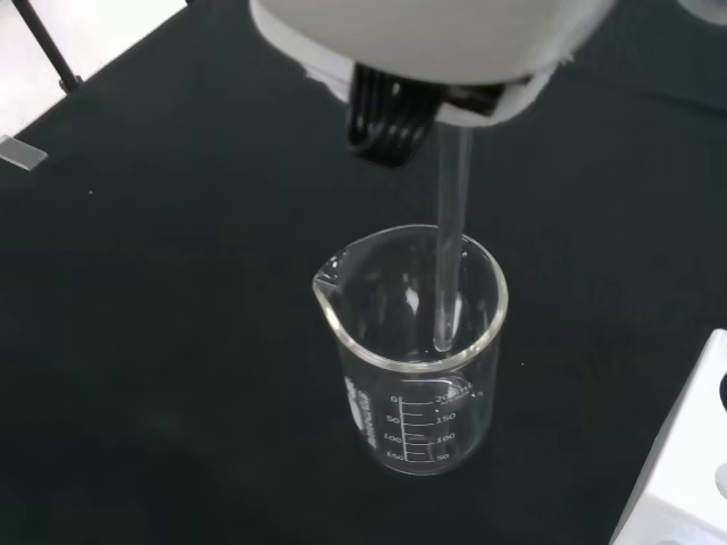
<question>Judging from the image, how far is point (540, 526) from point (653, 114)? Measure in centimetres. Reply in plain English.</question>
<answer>The distance from point (540, 526) to point (653, 114) is 29cm.</answer>
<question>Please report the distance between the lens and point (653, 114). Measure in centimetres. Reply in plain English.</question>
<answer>The estimated depth of point (653, 114) from the camera is 46cm.</answer>
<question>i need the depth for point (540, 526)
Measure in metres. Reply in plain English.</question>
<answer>Along the camera's viewing axis, point (540, 526) is 0.29m out.</answer>
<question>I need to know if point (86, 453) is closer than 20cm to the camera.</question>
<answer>no</answer>
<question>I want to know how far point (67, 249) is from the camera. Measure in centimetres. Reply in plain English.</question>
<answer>The distance between the lens and point (67, 249) is 43cm.</answer>
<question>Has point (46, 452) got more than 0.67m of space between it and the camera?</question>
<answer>no</answer>
